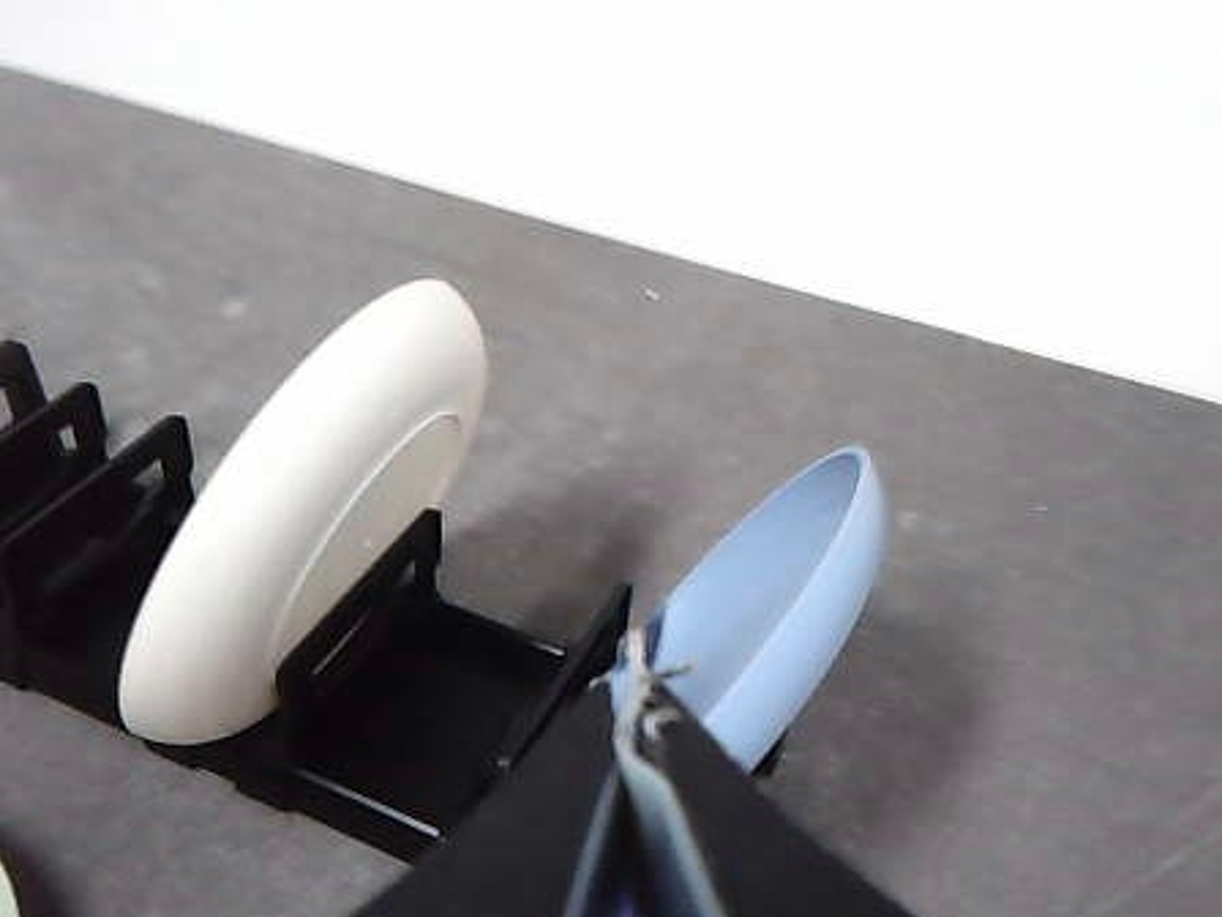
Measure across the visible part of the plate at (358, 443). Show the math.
Real size ≈ 18.3 cm
Edges: (130, 731), (466, 307)
Size in pixels = √((466 − 130)² + (731 − 307)²) = 541 px
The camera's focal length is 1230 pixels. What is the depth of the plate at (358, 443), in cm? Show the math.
Distance from the camera = focal length × real size / size in pixels = 1230 × 18.3 / 541 = 41.6 cm
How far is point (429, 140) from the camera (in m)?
0.883
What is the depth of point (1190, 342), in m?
0.739
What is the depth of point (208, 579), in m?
0.372
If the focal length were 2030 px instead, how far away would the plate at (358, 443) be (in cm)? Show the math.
Distance from the camera = focal length × real size / size in pixels = 2030 × 18.3 / 541 = 68.7 cm
